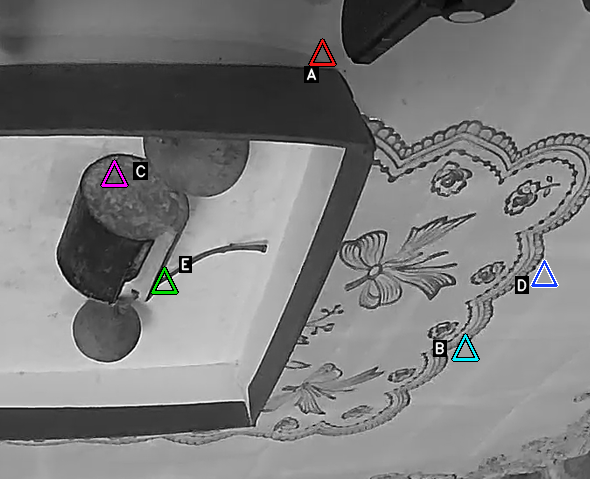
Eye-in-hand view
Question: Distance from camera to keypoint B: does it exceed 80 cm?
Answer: No

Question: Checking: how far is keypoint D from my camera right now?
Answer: Approximately 32.7 cm

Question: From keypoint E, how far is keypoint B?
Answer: Approximately 20.5 cm

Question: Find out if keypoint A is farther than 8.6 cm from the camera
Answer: Yes

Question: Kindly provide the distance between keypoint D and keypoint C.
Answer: Approximately 23.4 cm

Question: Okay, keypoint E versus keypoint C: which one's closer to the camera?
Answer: Keypoint C

